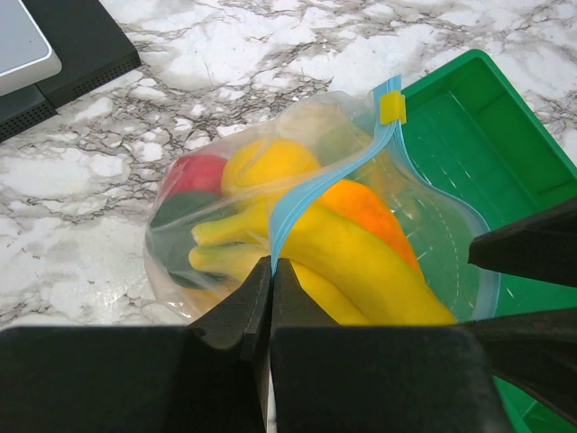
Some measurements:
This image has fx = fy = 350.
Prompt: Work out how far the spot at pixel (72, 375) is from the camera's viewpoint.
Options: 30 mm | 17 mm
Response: 30 mm

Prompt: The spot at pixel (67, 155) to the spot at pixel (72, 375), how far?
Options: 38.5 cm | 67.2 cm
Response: 38.5 cm

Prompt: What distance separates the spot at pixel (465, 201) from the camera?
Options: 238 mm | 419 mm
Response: 419 mm

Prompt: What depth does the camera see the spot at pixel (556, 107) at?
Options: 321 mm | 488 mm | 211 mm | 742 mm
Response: 488 mm

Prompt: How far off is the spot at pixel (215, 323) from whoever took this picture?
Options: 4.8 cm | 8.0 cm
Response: 8.0 cm

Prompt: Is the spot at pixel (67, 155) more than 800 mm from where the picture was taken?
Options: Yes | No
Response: No

